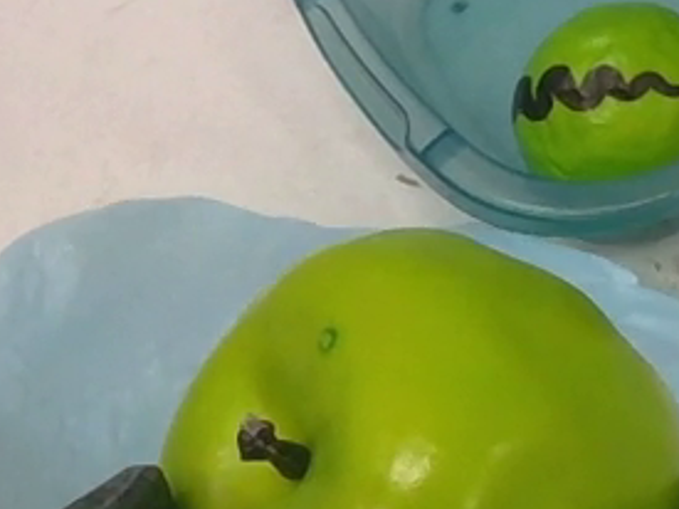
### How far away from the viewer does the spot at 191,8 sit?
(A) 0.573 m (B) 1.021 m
A

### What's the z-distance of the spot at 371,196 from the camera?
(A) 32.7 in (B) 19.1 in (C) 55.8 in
B

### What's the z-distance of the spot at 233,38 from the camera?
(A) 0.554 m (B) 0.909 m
A

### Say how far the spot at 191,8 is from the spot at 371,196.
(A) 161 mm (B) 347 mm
A

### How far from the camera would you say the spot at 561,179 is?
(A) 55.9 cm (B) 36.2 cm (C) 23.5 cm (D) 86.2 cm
B

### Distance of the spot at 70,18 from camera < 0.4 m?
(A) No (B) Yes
A

